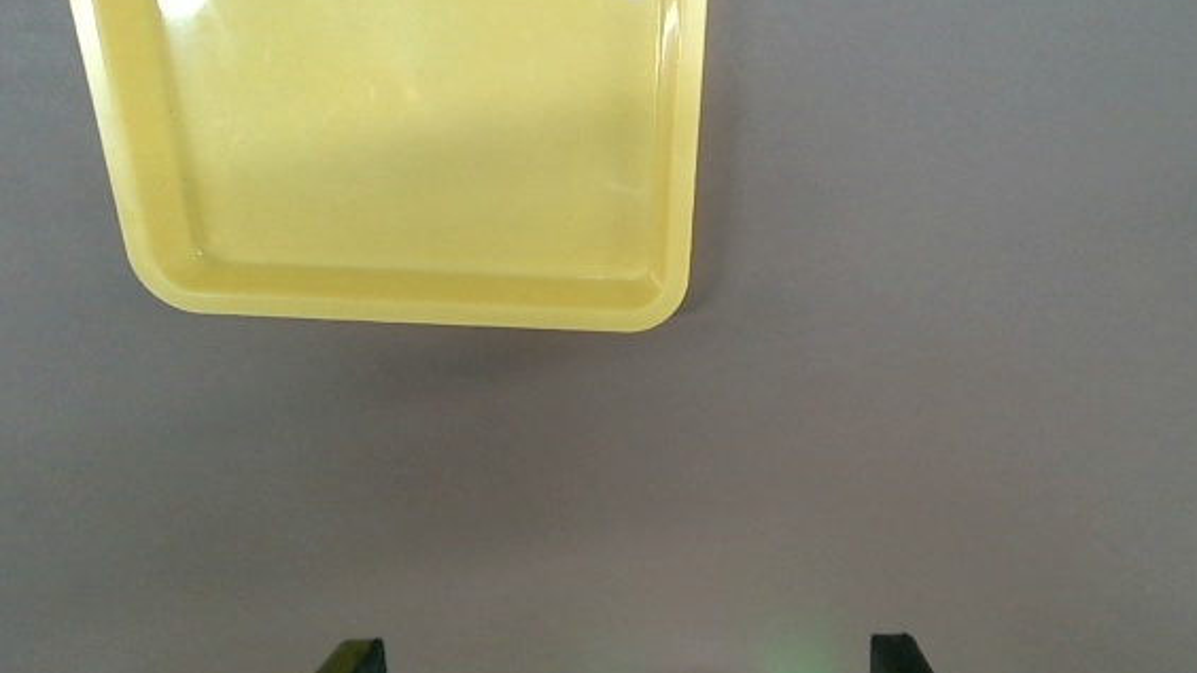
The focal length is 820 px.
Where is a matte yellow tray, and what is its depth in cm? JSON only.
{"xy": [393, 71], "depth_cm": 47.2}
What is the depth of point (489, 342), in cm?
53.9
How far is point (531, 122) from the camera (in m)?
0.48
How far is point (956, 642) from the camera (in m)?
0.65
